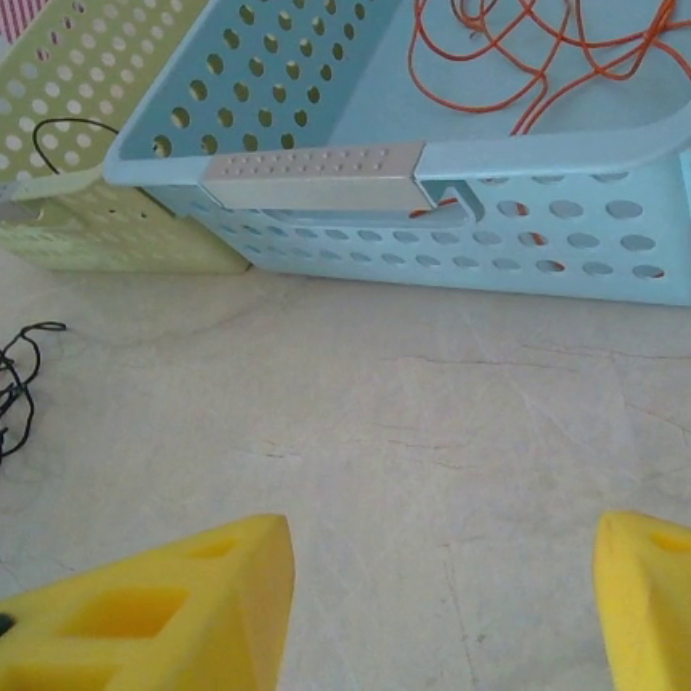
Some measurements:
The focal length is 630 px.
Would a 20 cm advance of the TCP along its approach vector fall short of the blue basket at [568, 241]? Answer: nope
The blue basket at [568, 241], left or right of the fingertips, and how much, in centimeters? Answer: right by 3.5 cm
